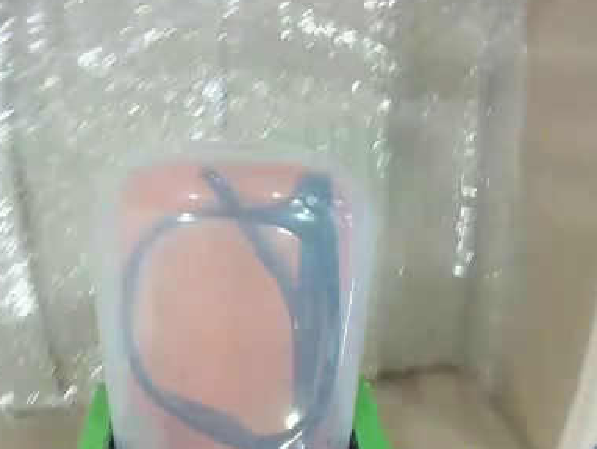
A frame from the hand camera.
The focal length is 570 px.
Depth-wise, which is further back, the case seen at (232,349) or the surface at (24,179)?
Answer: the surface at (24,179)
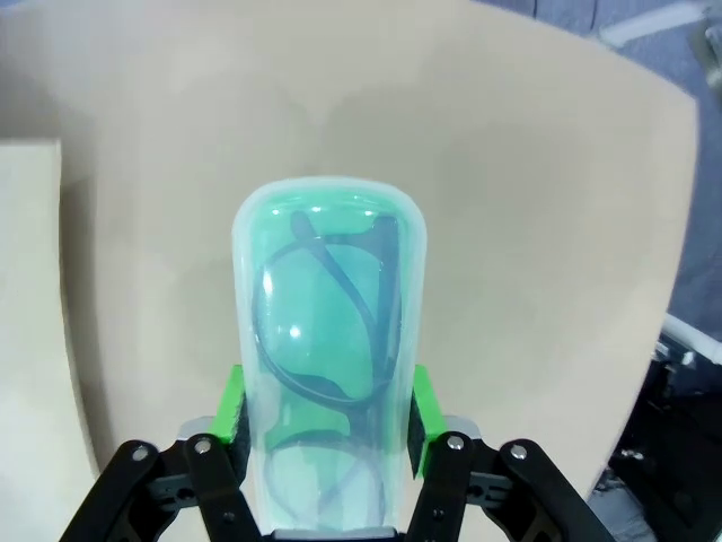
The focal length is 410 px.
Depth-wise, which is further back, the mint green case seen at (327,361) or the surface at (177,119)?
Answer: the surface at (177,119)
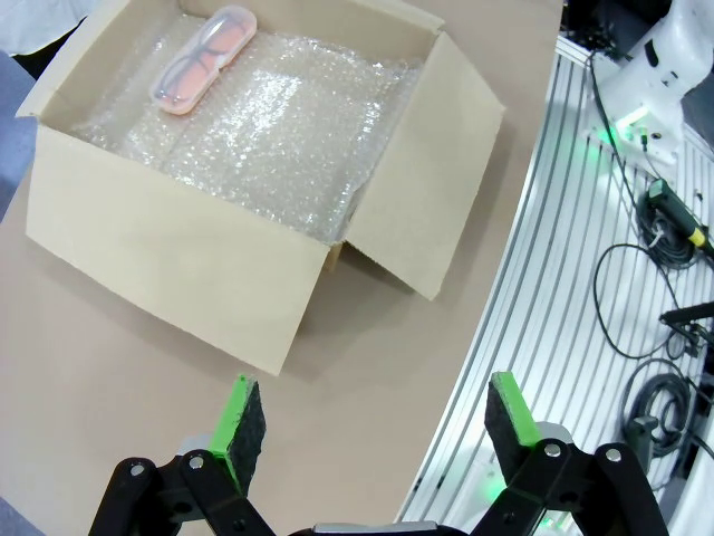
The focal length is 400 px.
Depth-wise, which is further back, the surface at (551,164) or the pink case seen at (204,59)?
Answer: the surface at (551,164)
